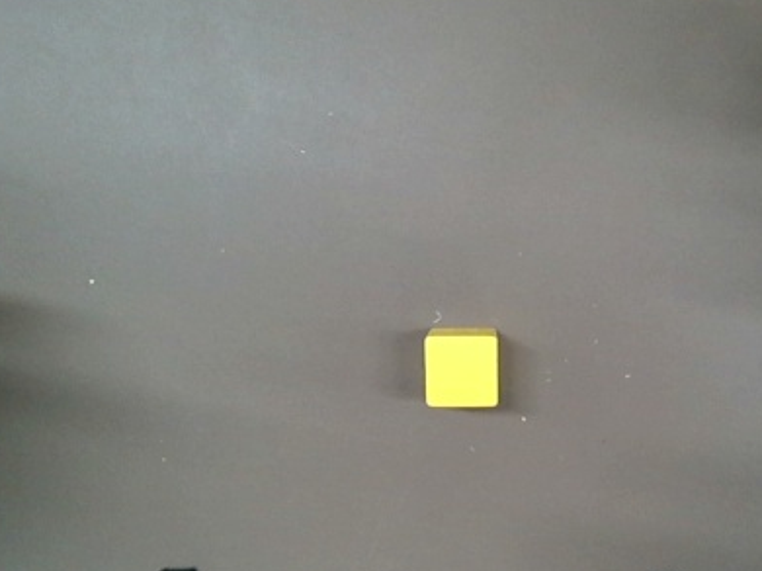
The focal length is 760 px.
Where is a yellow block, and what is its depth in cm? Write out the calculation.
Position in the image: (460, 354)
Endpoints: (461, 329), (461, 407)
Size in the image = 407 - 329 = 78 px
Actual size: about 5.4 cm
Depth = focal length * actual size / size in the image = 760 * 5.4 / 78 = 52.6 cm
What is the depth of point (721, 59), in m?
0.537
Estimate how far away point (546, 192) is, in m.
0.552
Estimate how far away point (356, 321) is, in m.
0.567
